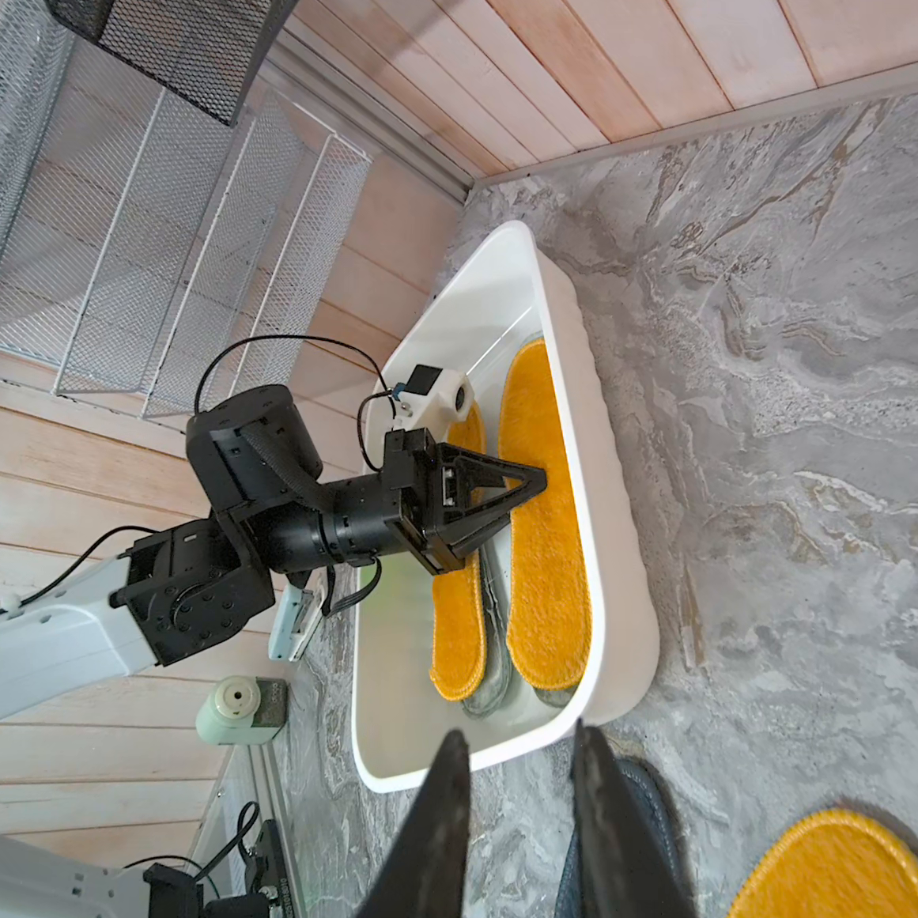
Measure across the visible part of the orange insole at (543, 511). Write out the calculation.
Actual span ≈ 24.0 cm
Opposite edges: (536, 342), (552, 689)
Apparent span = √((552 - 536)² + (689 - 342)²) = 347 px
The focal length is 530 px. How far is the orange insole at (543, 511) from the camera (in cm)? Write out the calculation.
Distance = focal length · actual span / apparent span = 530 · 24.0 / 347 = 36.7 cm
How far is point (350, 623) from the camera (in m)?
0.603
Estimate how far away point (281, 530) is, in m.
0.334
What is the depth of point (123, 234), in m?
0.501
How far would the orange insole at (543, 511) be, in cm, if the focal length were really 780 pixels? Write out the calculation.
Distance = focal length · actual span / apparent span = 780 · 24.0 / 347 = 53.9 cm
